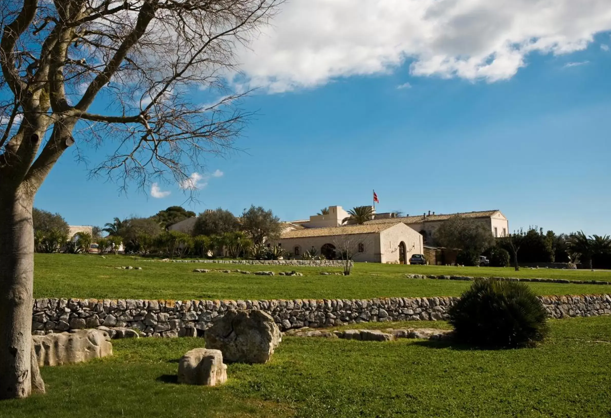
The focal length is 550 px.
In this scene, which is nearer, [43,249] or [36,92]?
[36,92]

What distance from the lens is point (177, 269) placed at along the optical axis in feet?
96.1

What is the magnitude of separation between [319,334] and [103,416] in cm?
811

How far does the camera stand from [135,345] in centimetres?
1176

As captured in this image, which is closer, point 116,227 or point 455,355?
point 455,355

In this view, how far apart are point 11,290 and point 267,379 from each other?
402 cm

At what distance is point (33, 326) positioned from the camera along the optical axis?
12.7 metres

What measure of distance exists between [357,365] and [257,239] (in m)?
58.7

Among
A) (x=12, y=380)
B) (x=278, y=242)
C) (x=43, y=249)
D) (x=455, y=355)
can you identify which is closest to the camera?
(x=12, y=380)

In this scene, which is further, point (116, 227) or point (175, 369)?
point (116, 227)

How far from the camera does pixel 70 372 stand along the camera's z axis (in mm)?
8759

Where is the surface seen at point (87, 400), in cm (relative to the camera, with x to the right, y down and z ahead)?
(-288, 252, 711)

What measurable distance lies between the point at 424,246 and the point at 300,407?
67398 mm

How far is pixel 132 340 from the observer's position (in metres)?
12.4

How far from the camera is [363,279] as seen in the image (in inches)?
1118

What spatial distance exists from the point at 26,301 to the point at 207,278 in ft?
56.5

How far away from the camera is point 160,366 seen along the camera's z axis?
9516 mm

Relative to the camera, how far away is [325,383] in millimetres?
8425

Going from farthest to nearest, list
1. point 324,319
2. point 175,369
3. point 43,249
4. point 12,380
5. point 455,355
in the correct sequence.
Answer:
point 43,249, point 324,319, point 455,355, point 175,369, point 12,380

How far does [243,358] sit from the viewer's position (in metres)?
9.95

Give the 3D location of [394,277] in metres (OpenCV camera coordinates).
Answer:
(4.89, 3.81, 30.80)

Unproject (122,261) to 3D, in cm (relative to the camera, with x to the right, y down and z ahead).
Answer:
(-1157, 331, 3420)

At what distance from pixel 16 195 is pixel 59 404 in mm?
2728
